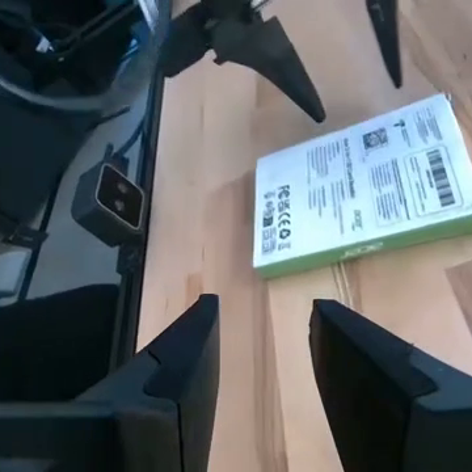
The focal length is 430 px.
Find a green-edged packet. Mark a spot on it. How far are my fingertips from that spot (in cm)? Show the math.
Where the fingertips would meet: pixel (271, 312), depth ~ 10.9 cm
Green-edged packet: pixel (369, 185), depth ~ 22.6 cm
Ahead = object depth - fingertip depth = 22.6 - 10.9 = 11.7 cm
Right of the fingertips ~ 6.3 cm
Down from the fingertips ~ -4.7 cm
Distance = sqrt(ahead**2 + right**2 + down**2) = sqrt(11.7**2 + 6.3**2 + (-4.7)**2) = 14.1 cm
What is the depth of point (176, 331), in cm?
8.3
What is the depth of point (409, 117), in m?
0.237
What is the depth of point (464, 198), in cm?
19.3
